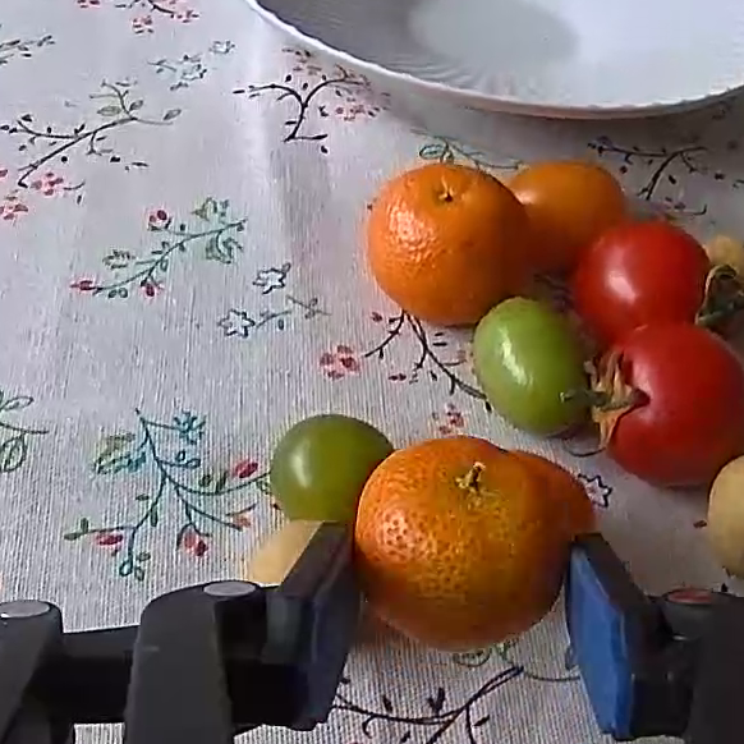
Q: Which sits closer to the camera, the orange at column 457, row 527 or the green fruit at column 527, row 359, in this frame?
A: the orange
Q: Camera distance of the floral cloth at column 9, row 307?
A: ~23.2 cm
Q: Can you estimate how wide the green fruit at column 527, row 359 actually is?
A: ~2.6 cm
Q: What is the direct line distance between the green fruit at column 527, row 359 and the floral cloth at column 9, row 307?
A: ~13.5 cm
